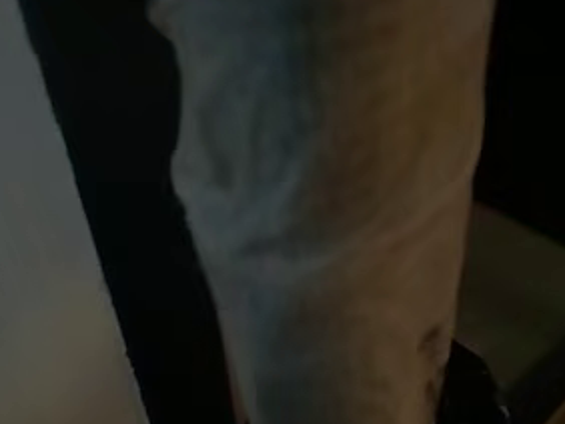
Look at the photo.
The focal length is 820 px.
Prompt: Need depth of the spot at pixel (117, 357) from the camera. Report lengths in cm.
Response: 27.4 cm

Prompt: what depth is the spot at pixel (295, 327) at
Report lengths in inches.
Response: 2.1 in

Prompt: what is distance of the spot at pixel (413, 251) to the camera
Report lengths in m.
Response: 0.053 m

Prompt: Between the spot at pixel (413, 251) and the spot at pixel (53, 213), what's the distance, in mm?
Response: 190 mm

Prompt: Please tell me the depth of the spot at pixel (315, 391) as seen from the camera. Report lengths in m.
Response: 0.056 m

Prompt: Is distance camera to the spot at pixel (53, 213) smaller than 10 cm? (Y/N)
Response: N

